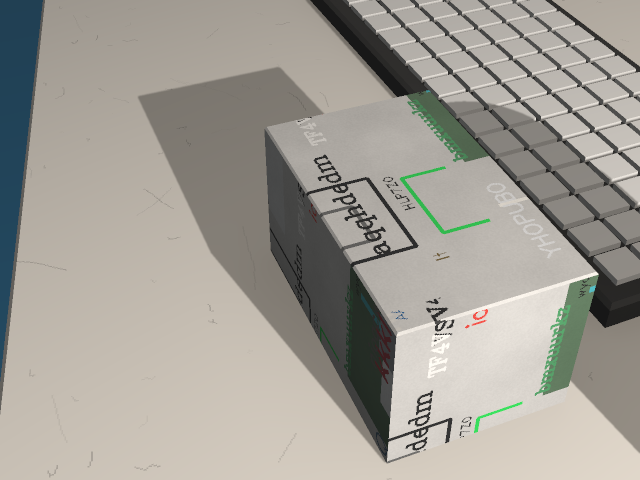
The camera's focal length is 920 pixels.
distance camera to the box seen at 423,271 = 303 mm
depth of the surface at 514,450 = 331 mm
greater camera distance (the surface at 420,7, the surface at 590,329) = the surface at 420,7
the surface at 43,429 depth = 339 mm
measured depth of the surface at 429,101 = 381 mm
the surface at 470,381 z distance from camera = 313 mm
